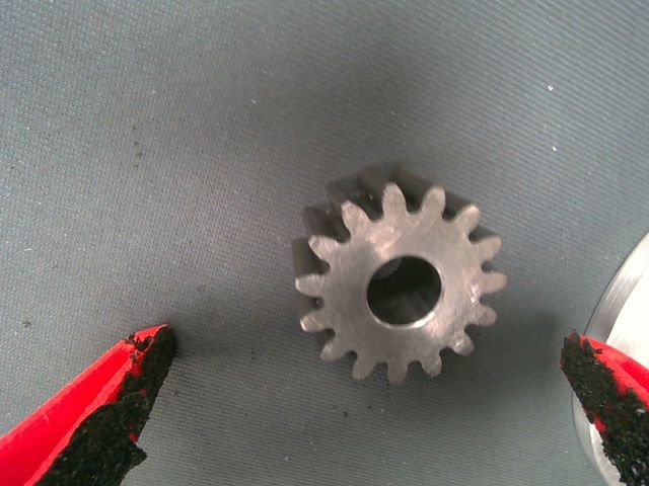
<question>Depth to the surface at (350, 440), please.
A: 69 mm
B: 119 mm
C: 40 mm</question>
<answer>B</answer>
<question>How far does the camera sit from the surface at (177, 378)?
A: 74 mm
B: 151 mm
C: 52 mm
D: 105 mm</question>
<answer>D</answer>
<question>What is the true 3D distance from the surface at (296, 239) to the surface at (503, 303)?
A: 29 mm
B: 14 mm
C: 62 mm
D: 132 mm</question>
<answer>C</answer>
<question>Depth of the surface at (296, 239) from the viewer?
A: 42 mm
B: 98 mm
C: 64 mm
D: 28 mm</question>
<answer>B</answer>
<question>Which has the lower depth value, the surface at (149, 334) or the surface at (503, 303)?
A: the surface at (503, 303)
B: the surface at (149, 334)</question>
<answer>B</answer>
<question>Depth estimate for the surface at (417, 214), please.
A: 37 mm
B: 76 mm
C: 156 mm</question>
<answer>B</answer>
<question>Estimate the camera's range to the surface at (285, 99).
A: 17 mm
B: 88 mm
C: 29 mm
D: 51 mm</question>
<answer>B</answer>
